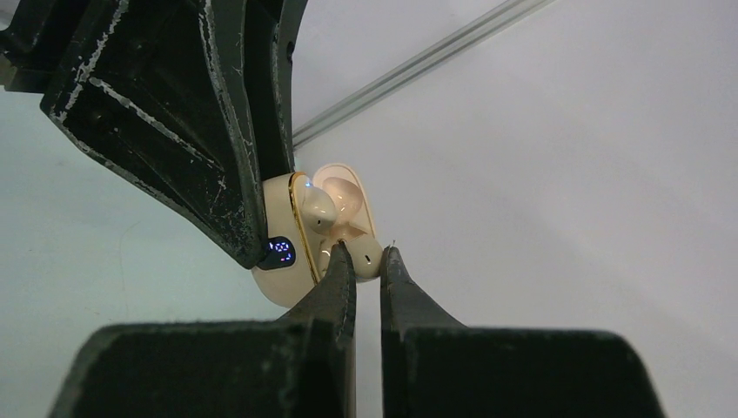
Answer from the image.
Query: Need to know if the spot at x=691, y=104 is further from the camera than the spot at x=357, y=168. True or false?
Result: false
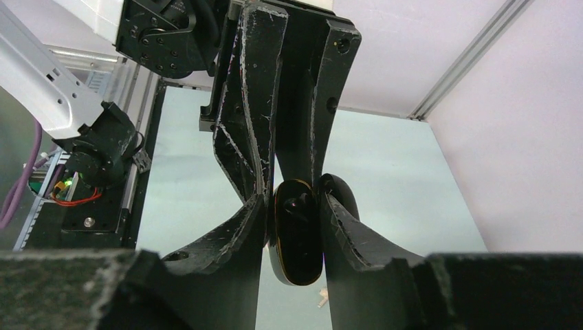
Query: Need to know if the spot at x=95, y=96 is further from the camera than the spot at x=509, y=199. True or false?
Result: false
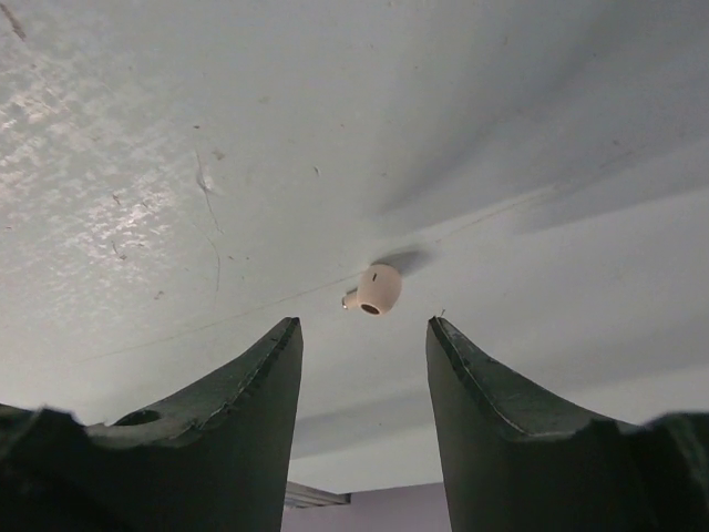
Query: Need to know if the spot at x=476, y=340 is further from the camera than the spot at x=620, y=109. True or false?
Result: true
